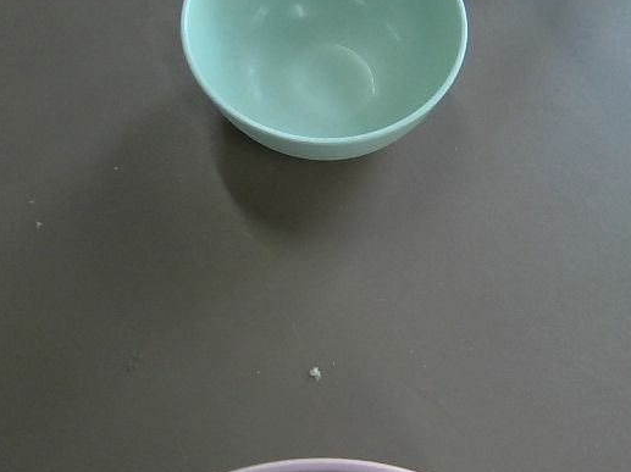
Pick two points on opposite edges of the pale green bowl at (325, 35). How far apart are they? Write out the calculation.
Real span: about 12.9 cm
Edge pixels: (183, 44), (465, 44)
Span in pixels = 465 - 183 = 282 px
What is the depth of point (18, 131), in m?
0.301
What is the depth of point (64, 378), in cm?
25.8
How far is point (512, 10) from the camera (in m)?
0.344
